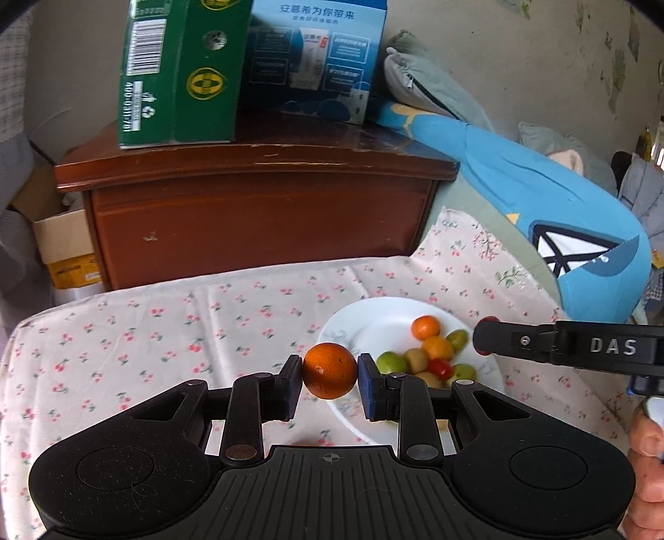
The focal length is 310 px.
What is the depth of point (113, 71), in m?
0.402
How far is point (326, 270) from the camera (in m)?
0.409
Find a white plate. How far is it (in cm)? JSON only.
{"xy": [373, 320], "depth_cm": 34.7}
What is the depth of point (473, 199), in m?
0.384
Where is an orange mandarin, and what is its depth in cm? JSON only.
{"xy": [329, 370], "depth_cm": 13.6}
